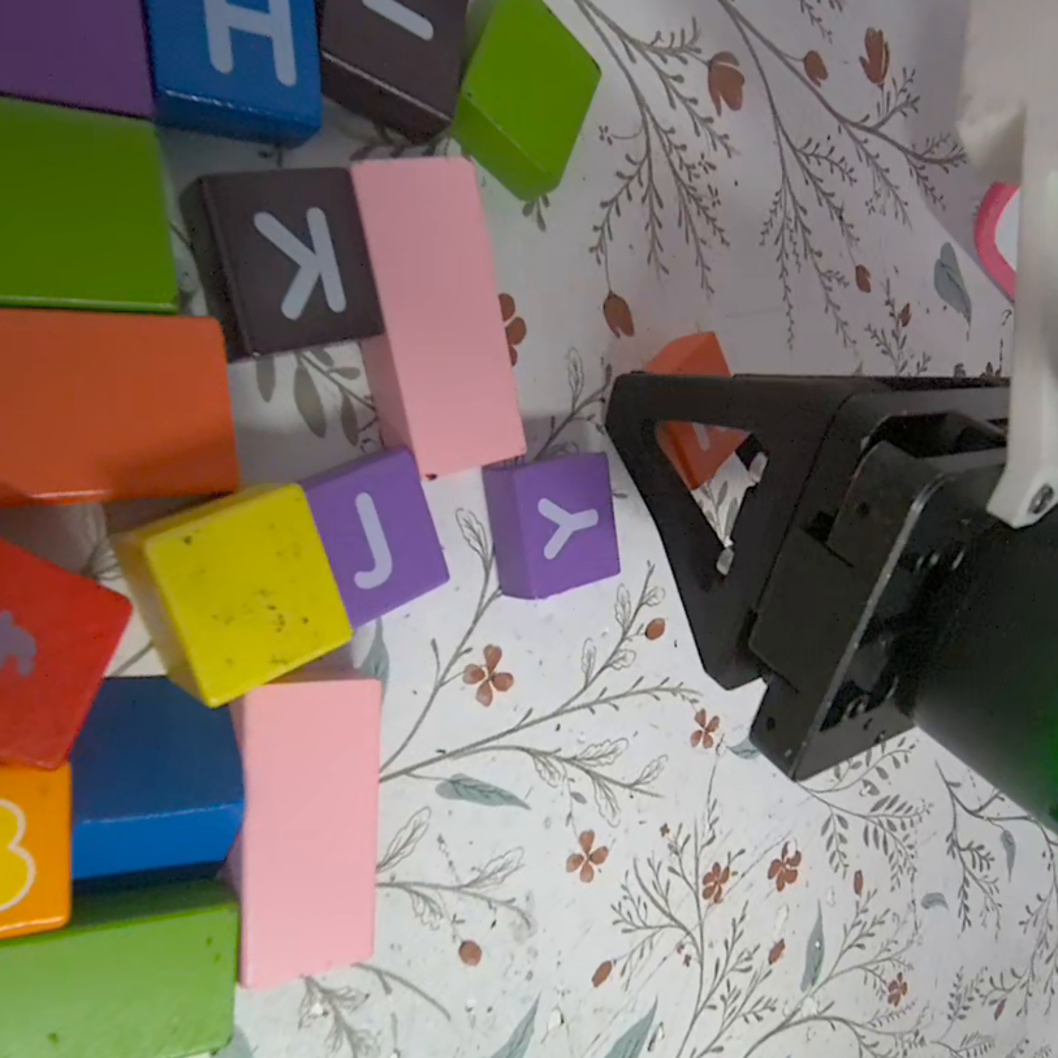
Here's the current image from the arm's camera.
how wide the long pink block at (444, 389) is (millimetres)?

about 26 mm

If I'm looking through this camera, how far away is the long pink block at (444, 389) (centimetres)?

about 19.0 cm

